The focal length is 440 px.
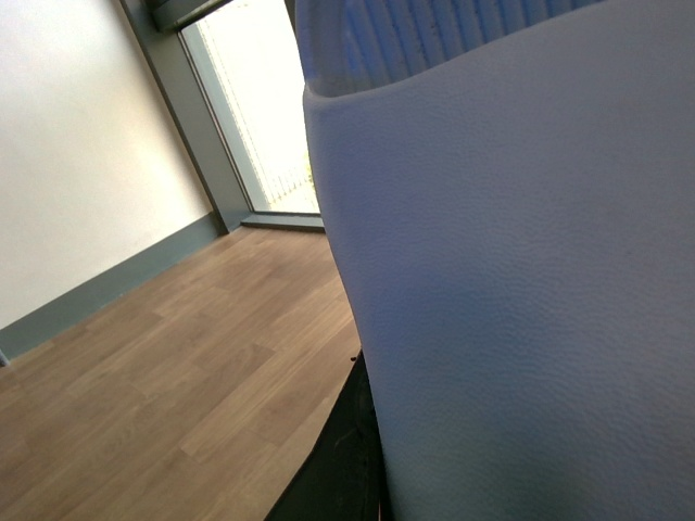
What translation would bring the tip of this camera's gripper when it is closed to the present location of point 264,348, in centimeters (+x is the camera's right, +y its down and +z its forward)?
(-24.0, 21.1, 111.6)

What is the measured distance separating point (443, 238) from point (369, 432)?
1.32 inches

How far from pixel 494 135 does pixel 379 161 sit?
0.063 ft

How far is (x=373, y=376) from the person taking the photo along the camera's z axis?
0.257 feet

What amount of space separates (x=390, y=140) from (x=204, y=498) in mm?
955

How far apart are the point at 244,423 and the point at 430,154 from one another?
102.7 centimetres

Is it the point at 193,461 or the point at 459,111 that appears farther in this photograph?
the point at 193,461

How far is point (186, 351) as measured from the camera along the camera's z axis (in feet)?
4.300

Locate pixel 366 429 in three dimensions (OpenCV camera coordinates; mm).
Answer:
(3, 27, 71)

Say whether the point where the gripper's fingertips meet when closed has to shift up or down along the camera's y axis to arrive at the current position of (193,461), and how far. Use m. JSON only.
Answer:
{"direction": "down", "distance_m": 0.405}

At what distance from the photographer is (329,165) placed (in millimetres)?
84

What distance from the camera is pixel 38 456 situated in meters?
1.077

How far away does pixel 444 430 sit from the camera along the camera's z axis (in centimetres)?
7.0

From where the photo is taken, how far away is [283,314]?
135.7 centimetres

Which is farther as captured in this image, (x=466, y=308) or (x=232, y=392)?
(x=232, y=392)

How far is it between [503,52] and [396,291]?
0.139 ft

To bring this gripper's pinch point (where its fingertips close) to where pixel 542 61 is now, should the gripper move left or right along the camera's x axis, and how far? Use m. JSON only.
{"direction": "right", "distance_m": 0.022}

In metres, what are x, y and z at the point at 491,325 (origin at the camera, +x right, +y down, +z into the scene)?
(0.021, 0.009, 0.064)

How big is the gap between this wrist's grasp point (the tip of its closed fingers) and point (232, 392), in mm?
1084

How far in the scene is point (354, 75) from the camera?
3.37 inches

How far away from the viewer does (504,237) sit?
0.214ft

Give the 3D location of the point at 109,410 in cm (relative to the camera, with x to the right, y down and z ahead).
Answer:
(-64.0, 38.9, 115.6)

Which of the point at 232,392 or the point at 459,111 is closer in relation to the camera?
the point at 459,111

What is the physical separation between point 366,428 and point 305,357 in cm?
109.9

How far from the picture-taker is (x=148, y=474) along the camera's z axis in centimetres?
94.2
